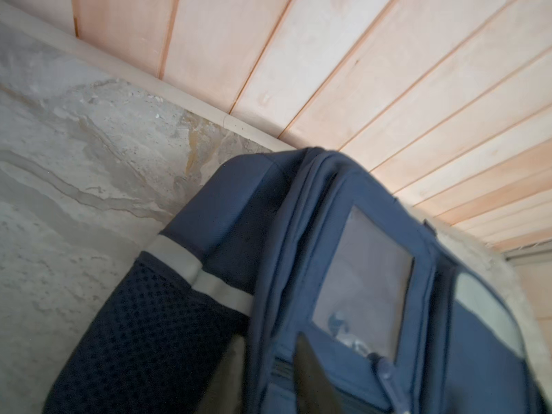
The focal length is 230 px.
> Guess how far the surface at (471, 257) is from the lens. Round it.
43 cm.
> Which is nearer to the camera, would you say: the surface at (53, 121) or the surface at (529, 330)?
The surface at (53, 121).
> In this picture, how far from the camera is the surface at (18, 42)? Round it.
15 cm.
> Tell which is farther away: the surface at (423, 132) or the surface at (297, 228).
The surface at (423, 132).
